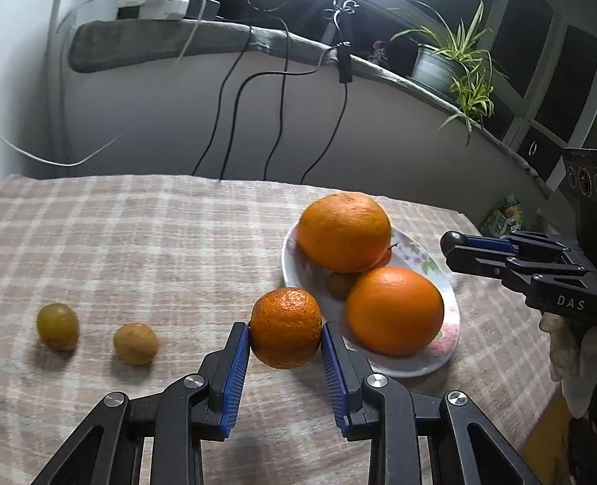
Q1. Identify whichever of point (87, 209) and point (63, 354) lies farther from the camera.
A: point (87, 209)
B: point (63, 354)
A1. A: point (87, 209)

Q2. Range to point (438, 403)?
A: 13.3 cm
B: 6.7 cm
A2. B: 6.7 cm

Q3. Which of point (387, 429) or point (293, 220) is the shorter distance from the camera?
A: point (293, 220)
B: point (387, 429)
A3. B: point (387, 429)

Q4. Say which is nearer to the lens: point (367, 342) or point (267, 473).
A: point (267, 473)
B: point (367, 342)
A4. A: point (267, 473)

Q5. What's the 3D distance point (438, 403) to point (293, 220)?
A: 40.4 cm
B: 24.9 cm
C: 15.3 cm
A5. B: 24.9 cm

